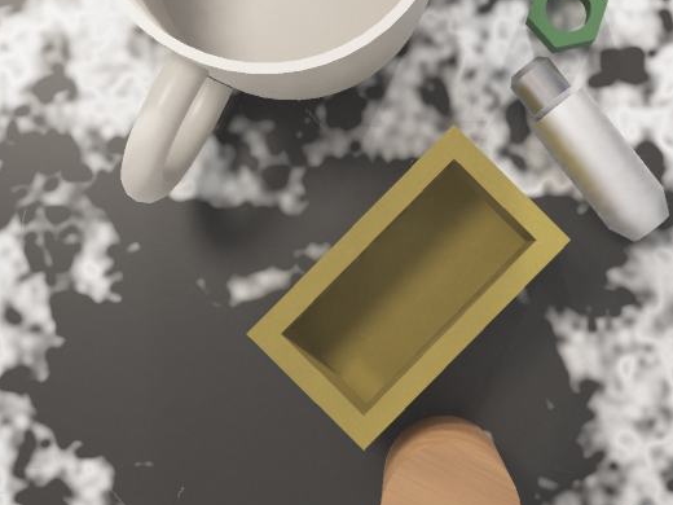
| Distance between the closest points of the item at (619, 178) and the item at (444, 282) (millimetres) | 13mm |
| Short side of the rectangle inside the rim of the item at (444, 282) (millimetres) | 29mm |
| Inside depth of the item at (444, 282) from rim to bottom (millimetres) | 30mm |
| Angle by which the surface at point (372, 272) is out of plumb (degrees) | 90 degrees |
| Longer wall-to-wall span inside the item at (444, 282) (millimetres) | 62mm |
